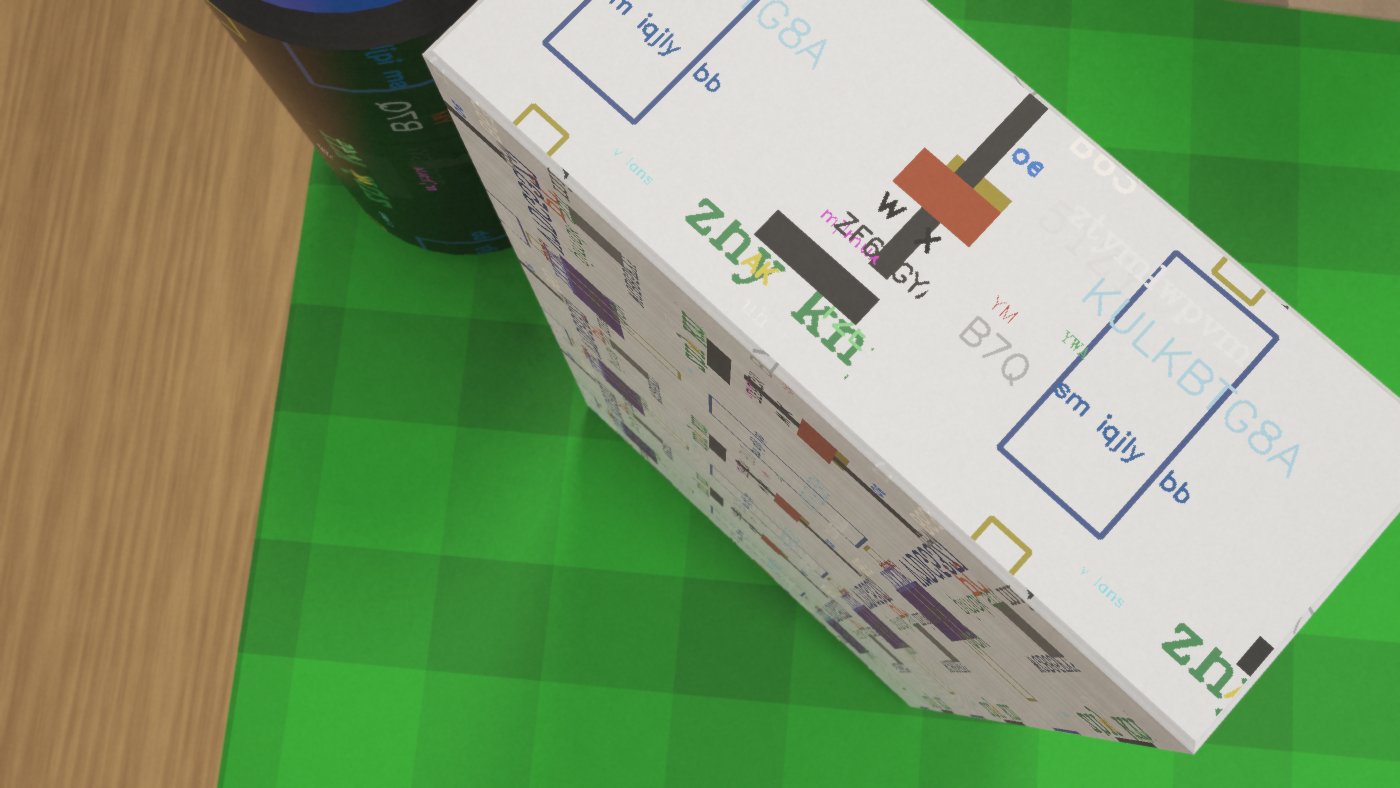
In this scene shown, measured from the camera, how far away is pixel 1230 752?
29.0cm

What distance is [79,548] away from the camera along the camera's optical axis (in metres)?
1.119

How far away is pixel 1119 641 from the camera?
0.120m

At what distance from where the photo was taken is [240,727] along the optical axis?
0.293 meters

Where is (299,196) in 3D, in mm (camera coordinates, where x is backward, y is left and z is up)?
(-1174, 331, 163)

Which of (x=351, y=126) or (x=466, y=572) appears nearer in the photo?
(x=351, y=126)

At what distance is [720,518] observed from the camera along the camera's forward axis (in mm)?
279

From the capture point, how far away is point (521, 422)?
0.305 m

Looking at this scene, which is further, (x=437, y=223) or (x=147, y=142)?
(x=147, y=142)

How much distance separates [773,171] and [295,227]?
1.100 meters

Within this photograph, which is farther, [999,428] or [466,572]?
[466,572]

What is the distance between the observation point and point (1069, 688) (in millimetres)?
139

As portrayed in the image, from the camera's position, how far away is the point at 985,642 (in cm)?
15.5

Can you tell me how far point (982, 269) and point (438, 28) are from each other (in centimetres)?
11.0

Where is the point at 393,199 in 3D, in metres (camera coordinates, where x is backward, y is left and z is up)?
(-0.274, 0.059, 0.038)

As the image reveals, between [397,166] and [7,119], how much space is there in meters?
1.091

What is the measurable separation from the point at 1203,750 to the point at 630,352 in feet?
0.564
